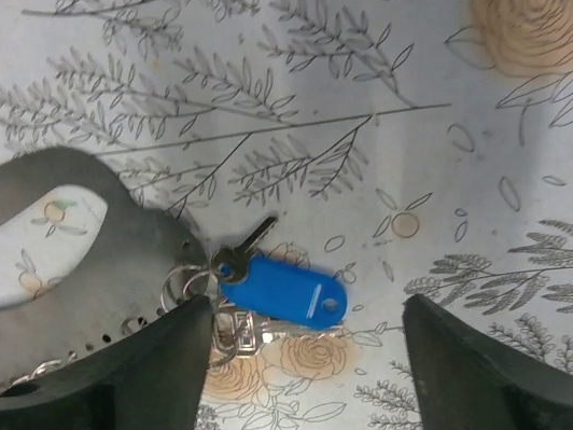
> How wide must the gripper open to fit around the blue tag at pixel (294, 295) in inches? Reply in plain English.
From the image, the width of the blue tag at pixel (294, 295) is estimated at 0.8 inches.
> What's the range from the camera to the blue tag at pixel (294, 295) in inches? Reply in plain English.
The scene depth at the blue tag at pixel (294, 295) is 6.7 inches.
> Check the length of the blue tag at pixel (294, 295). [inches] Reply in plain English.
The span of the blue tag at pixel (294, 295) along its longest direction is 1.6 inches.
